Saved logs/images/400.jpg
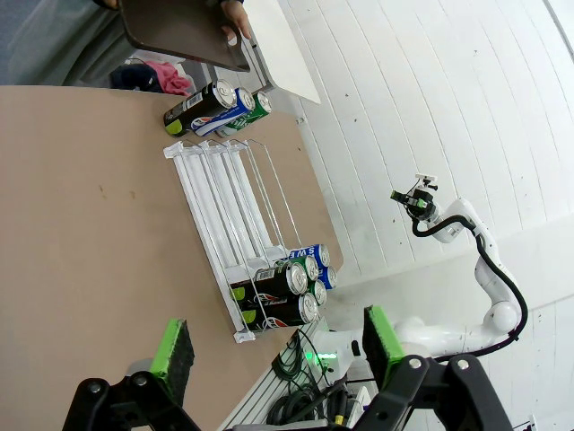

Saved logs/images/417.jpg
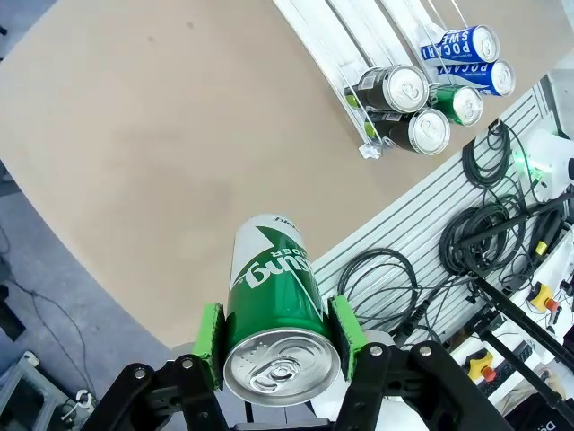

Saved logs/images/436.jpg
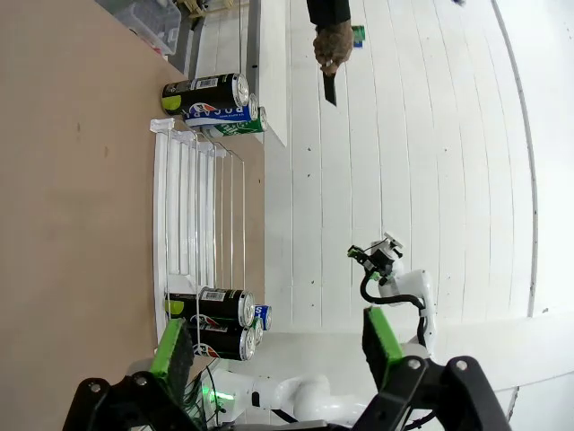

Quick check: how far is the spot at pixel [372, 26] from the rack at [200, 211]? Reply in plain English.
The Euclidean distance from the spot at pixel [372, 26] to the rack at [200, 211] measures 217.7 centimeters.
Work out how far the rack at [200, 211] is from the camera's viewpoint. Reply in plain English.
The z-distance from the camera to the rack at [200, 211] is 62.9 centimeters.
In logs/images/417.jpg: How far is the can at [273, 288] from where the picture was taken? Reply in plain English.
Relative to the camera, the can at [273, 288] sits at a depth of 14.1 centimeters.
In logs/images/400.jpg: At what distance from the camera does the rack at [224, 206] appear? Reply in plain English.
The distance from the camera to the rack at [224, 206] comes out to 64.3 centimeters.
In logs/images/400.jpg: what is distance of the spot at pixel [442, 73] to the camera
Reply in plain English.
From where the picture was taken, the spot at pixel [442, 73] is about 178.0 centimeters away.
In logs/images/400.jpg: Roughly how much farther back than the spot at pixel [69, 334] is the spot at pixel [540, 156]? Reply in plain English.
Compared with the spot at pixel [69, 334], the spot at pixel [540, 156] is farther from the lens by 127.7 centimeters.
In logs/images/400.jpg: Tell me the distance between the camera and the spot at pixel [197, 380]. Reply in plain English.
The spot at pixel [197, 380] sits 46.7 centimeters from the camera.
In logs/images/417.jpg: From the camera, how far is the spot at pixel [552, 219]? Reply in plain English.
The image puts the spot at pixel [552, 219] at a depth of 79.3 centimeters.
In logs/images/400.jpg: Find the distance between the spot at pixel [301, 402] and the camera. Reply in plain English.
The spot at pixel [301, 402] is at a depth of 91.0 centimeters.
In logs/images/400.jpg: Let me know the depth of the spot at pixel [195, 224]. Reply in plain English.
The camera sees the spot at pixel [195, 224] at a depth of 56.6 centimeters.
